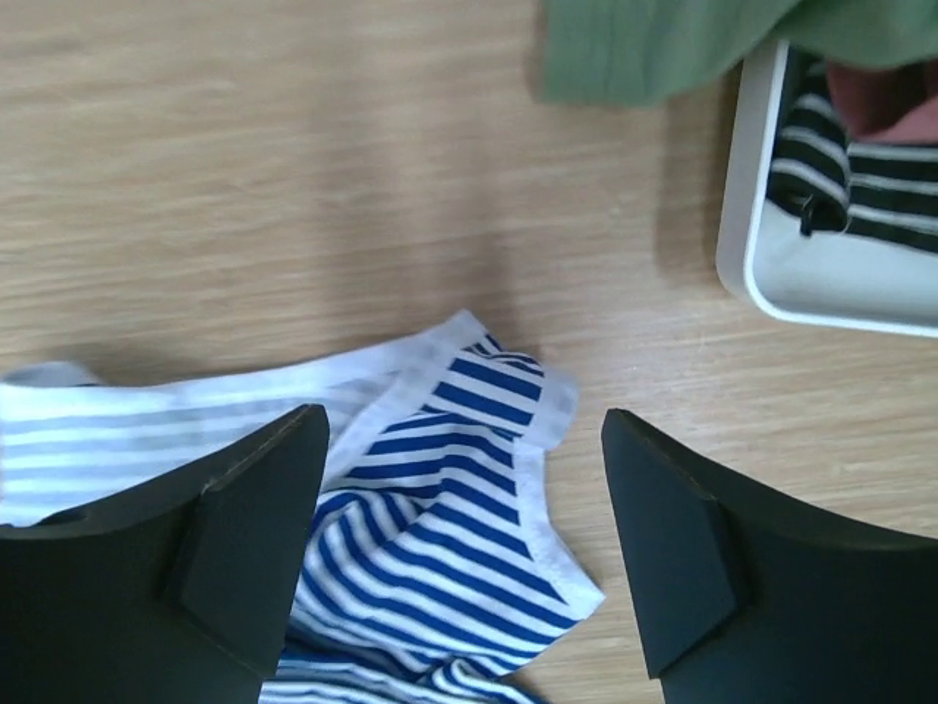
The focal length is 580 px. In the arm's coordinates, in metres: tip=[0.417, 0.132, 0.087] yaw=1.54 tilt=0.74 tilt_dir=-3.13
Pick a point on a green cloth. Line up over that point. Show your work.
Green cloth: pixel (613, 52)
Spot straight below the gripper: (467, 392)
Gap right in the picture ≈ 0.047 m
Gap up in the picture ≈ 0.110 m
Picture right, in the arm's axes = (cos(yaw), sin(yaw)) = (cos(1.54), sin(1.54)) = (0.031, 1.000)
Picture up, in the arm's axes = (-sin(yaw), cos(yaw)) = (-1.000, 0.031)
Move = gap right × picture right + gap up × picture up = 0.047 × (0.031, 1.000) + 0.110 × (-1.000, 0.031) = (-0.109, 0.050) m
Goal = tip + move = (0.417, 0.132) + (-0.109, 0.050) = (0.308, 0.182) m
Distance to move = √((-0.109)² + 0.050²) = 0.120 m
Already lined up (within 0.02 m)? 0.120 ≥ 0.02, so no
